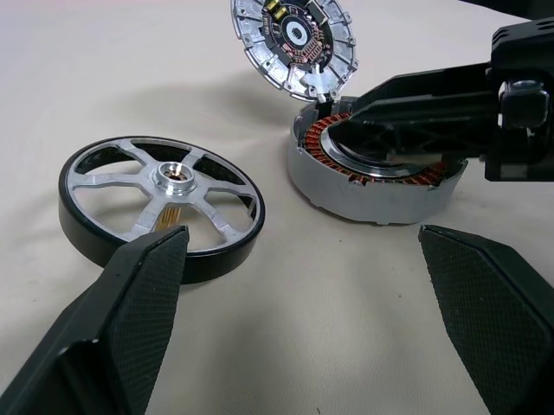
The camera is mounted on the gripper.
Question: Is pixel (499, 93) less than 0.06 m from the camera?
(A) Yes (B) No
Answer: B

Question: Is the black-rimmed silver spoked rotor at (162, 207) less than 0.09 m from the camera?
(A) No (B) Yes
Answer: A

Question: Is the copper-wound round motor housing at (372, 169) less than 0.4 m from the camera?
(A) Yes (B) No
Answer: A

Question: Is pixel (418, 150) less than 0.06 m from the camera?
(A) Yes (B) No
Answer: B

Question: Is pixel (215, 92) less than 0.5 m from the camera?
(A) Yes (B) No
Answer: A

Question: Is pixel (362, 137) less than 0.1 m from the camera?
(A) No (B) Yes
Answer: A

